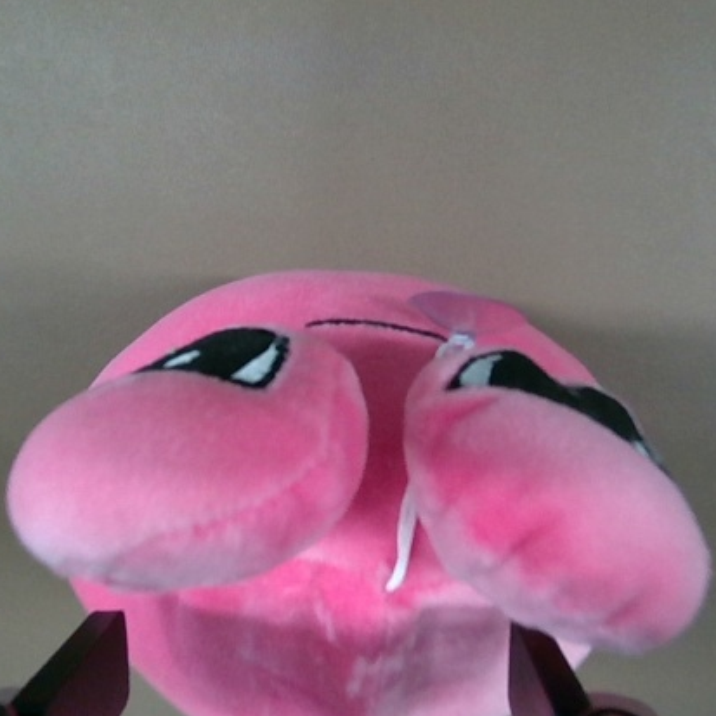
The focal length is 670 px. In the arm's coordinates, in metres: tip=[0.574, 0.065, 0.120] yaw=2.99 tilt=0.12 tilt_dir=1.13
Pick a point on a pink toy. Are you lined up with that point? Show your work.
Pink toy: at (337, 474)
Spot straight below the gripper: (326, 633)
Error right in the image ~ 0.007 m
Error up in the image ~ 0.058 m
Image right, in the arm's axes = (cos(yaw), sin(yaw)) = (cos(2.99), sin(2.99)) = (-0.989, 0.151)
Image up, in the arm's axes = (-sin(yaw), cos(yaw)) = (-0.151, -0.989)
Move = error right * image right + error up * image up = 0.007 * (-0.989, 0.151) + 0.058 * (-0.151, -0.989) = (-0.016, -0.056) m
Target = tip + move = (0.574, 0.065) + (-0.016, -0.056) = (0.558, 0.009) m
Distance to move = sqrt((-0.016)**2 + (-0.056)**2) = 0.058 m
Lined up (within 0.02 m)? 0.058 >= 0.02, so no
